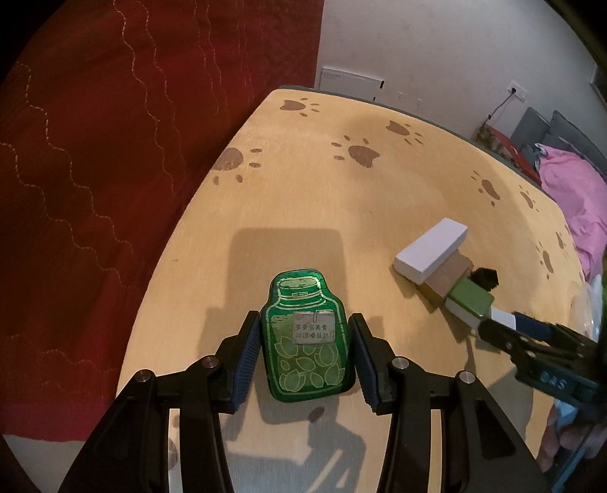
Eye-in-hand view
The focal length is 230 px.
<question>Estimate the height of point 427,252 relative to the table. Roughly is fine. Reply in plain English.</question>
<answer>Its height is 19 mm.</answer>
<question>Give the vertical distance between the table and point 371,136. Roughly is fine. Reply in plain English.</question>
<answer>Its height is 0 mm.</answer>
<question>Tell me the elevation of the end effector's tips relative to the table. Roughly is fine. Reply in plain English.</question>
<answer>The tips are 34 mm up.</answer>
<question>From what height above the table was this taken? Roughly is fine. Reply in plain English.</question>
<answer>It's 165 mm up.</answer>
